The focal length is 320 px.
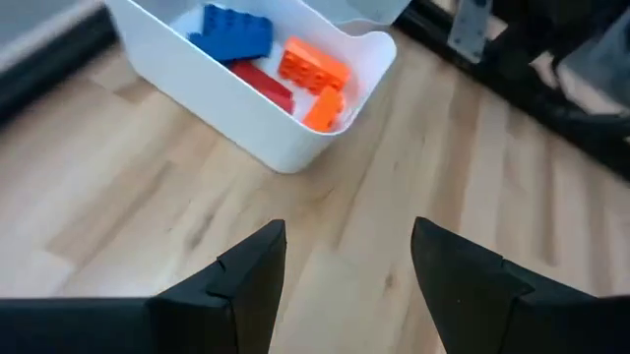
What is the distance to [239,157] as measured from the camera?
26.6 centimetres

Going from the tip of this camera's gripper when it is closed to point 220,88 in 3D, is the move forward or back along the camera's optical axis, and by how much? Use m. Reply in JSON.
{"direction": "forward", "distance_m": 0.104}

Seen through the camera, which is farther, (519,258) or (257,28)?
(519,258)

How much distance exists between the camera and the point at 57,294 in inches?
7.32

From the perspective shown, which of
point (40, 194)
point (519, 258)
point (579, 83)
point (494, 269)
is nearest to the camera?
point (494, 269)

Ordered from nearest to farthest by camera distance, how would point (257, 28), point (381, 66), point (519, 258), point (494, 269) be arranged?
point (494, 269)
point (381, 66)
point (257, 28)
point (519, 258)

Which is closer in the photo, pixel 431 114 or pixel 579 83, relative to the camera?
pixel 431 114

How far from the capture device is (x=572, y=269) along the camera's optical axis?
35.6 centimetres

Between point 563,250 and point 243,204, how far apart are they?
365 millimetres

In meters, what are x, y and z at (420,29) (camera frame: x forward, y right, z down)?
(0.418, 0.136, -0.198)

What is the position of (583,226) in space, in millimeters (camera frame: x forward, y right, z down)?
(394, 332, 59)

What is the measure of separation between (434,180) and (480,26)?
27.6 centimetres

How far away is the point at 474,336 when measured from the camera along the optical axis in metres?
0.071

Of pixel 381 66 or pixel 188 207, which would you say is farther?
pixel 381 66

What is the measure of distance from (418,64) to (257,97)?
0.286 m

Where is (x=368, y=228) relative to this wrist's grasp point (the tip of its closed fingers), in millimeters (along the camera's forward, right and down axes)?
(173, 35, 24)

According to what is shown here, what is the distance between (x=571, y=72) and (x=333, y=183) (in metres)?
0.543

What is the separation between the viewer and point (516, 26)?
39.5 centimetres

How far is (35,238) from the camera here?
19.3cm

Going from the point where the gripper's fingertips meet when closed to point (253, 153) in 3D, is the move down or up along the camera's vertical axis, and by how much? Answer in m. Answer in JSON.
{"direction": "up", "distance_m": 0.041}

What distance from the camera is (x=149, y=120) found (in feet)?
0.821

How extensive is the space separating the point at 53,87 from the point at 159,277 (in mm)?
162

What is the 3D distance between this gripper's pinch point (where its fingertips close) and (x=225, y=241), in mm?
149

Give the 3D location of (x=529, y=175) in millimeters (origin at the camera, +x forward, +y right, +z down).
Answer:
(397, 265, -5)

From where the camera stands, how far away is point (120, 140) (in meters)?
0.236

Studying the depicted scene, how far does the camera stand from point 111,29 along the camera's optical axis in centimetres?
25.6

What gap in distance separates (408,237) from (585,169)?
0.342 metres
